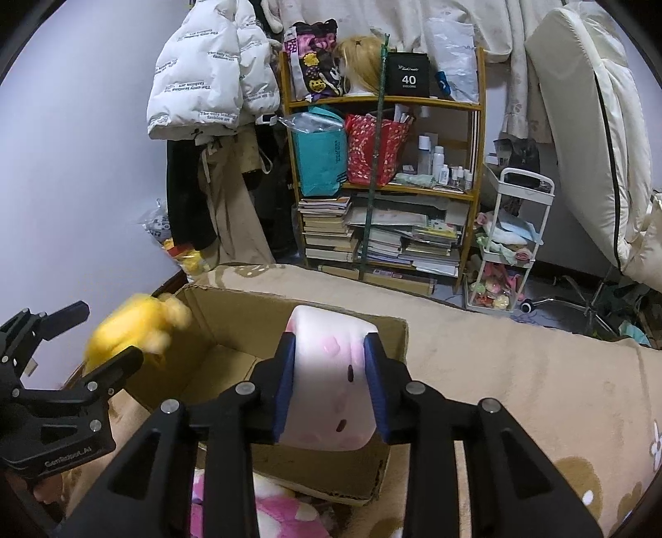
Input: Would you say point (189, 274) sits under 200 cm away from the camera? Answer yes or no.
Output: yes
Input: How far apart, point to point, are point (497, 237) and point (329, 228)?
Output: distance from point (497, 237) to point (329, 228) is roughly 631 mm
